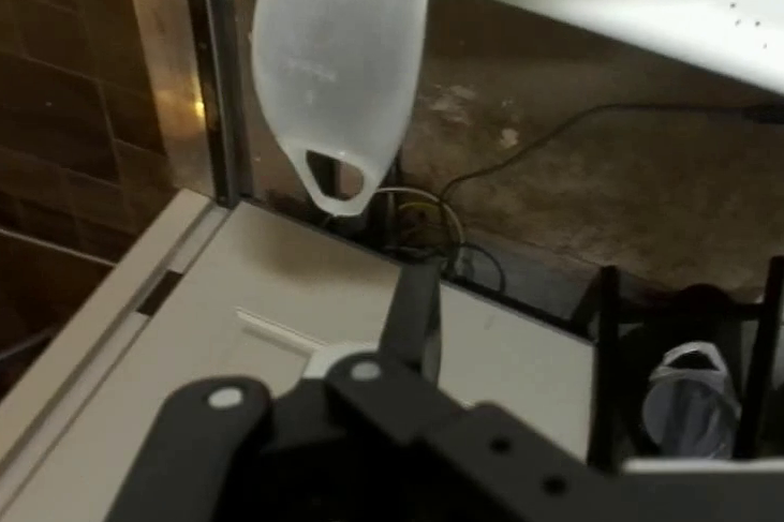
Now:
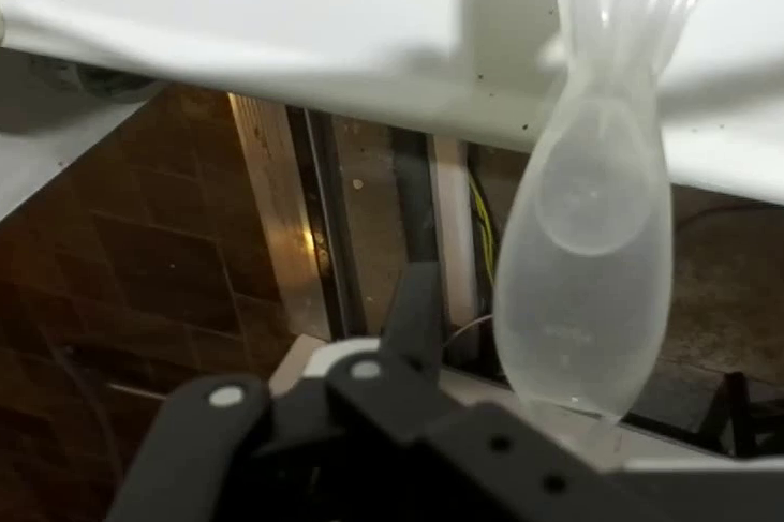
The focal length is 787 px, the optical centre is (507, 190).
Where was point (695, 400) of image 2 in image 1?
[570, 289]
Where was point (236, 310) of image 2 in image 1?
[116, 157]
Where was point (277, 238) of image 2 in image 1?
[163, 86]
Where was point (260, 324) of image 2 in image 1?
[141, 174]
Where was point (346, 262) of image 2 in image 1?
[236, 118]
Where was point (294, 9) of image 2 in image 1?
out of view
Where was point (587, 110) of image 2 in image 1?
out of view
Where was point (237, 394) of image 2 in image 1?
on the gripper
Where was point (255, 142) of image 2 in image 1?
out of view
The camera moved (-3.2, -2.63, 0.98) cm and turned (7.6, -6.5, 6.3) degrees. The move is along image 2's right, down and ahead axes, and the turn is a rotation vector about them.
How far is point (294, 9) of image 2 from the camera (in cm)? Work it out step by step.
Match in image 1: out of view, so can't triangulate
Depth: about 25.0 cm
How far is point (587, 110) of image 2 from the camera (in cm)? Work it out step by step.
Match in image 1: out of view, so can't triangulate
Depth: about 14.3 cm
